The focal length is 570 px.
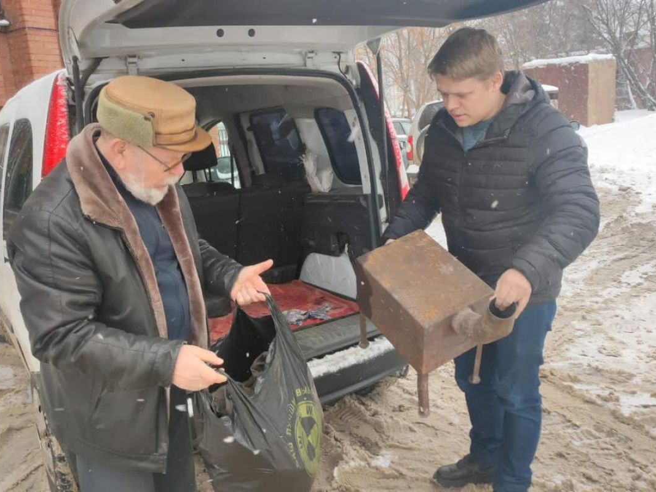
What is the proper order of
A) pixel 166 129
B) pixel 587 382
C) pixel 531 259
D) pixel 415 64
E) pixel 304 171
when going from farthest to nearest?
1. pixel 415 64
2. pixel 304 171
3. pixel 587 382
4. pixel 531 259
5. pixel 166 129

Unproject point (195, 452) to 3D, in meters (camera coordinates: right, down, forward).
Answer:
(-0.63, 0.98, 2.71)

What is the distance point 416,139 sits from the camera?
8.60 meters

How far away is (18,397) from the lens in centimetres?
394

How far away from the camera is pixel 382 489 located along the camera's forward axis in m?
2.79

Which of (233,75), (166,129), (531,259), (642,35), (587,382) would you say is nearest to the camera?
(166,129)

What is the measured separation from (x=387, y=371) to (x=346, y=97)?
1551 millimetres

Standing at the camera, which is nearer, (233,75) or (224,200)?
(233,75)

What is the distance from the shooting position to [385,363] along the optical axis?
114 inches

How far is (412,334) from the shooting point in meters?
2.05

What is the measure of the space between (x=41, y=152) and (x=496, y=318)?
192cm

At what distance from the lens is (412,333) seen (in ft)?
6.72

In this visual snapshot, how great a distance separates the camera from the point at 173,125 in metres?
1.64

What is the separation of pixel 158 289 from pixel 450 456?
1999mm

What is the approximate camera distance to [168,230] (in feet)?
6.12

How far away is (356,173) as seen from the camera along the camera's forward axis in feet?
12.2

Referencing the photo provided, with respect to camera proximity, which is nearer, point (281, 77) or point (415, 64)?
point (281, 77)

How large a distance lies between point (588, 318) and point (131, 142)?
13.6ft

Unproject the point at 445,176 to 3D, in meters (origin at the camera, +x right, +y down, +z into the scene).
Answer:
(0.50, -0.30, 2.42)

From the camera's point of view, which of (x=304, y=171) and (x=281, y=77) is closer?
(x=281, y=77)

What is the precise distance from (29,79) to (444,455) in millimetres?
9109

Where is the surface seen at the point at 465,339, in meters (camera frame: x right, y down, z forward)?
(0.51, 0.35, 2.11)

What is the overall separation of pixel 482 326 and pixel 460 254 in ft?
1.64
